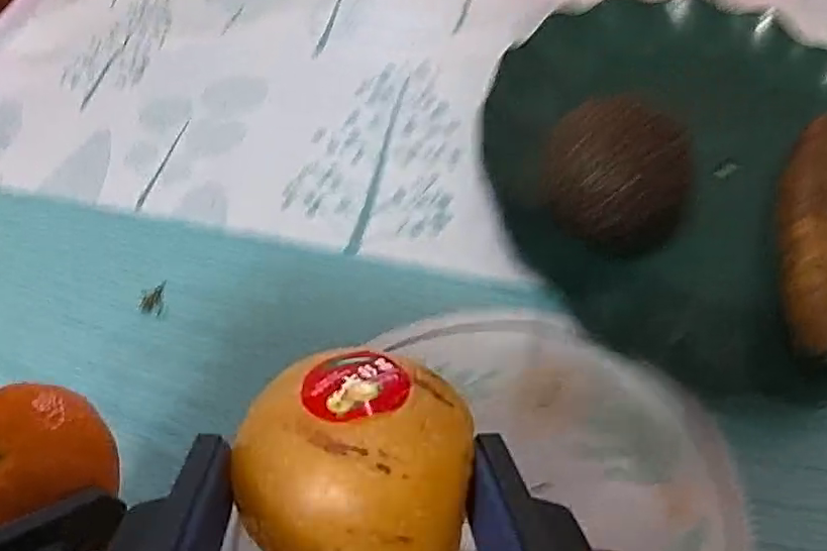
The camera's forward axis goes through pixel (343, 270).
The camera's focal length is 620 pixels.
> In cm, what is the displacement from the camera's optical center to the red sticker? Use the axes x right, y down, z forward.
(0.0, 1.8, 11.1)
